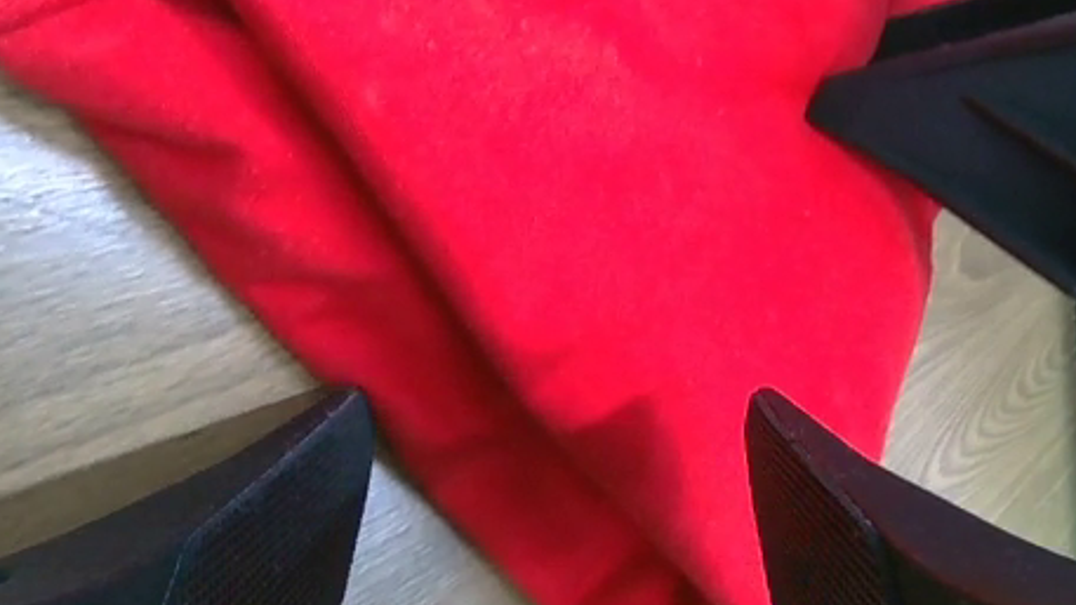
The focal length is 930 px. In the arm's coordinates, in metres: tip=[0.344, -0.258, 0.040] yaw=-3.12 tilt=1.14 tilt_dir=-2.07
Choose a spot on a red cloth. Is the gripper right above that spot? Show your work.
Red cloth: at (455, 17)
Spot straight below the gripper: (534, 408)
Offset right in the picture ≈ -0.019 m
Offset up in the picture ≈ 0.060 m
Picture right, in the arm's axes = (cos(yaw), sin(yaw)) = (cos(-3.12), sin(-3.12)) = (-1.000, -0.022)
Picture up, in the arm's axes = (-sin(yaw), cos(yaw)) = (0.022, -1.000)
Move = offset right × picture right + offset up × picture up = -0.019 × (-1.000, -0.022) + 0.060 × (0.022, -1.000) = (0.020, -0.060) m
Target = tip + move = (0.344, -0.258) + (0.020, -0.060) = (0.364, -0.318) m
Distance to move = √(0.020² + (-0.060)²) = 0.063 m
Lined up (within 0.02 m)? 0.063 ≥ 0.02, so no
